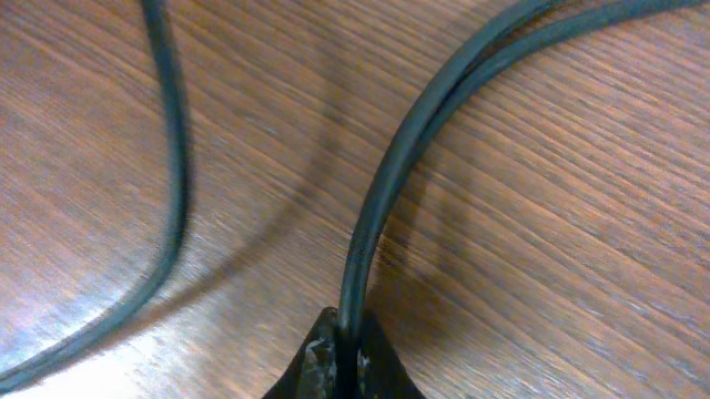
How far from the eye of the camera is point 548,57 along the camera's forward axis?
10.6cm

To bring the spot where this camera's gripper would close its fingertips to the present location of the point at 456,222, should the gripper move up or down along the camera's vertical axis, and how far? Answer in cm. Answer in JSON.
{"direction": "up", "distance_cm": 2.7}

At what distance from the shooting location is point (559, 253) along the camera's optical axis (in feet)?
0.33

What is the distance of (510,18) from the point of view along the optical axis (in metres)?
0.10

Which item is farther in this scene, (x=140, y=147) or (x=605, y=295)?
(x=140, y=147)

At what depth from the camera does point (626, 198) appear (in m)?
0.10

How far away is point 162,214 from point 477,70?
10.9cm

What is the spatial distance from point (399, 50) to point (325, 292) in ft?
0.26

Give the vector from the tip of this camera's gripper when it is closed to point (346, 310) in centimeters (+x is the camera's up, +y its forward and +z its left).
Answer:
(0.7, -0.8, 0.1)

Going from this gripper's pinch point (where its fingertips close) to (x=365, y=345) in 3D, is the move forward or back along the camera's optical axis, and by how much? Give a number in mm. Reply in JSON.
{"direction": "back", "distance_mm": 23}

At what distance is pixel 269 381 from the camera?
0.352 ft

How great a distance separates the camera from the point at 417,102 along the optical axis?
0.343 feet

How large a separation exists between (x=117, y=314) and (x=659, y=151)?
0.562ft

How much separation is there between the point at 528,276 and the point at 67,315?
0.15 m

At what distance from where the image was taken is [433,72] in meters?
0.11

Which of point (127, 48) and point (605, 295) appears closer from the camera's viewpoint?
point (605, 295)

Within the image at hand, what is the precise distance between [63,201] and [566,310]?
0.17 metres

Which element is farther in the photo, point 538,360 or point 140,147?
point 140,147

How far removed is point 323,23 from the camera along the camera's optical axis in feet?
0.39

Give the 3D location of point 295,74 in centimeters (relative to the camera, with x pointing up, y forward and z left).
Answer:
(4.1, 11.7, 2.0)

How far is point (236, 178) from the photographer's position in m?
0.12

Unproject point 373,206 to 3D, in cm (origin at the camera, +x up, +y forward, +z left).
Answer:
(-0.2, 10.0, -0.5)

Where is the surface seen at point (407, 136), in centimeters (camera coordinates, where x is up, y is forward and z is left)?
(1.8, 10.1, -1.4)

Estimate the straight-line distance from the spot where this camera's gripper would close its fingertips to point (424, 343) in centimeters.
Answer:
2.3

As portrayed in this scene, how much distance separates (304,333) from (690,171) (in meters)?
0.12
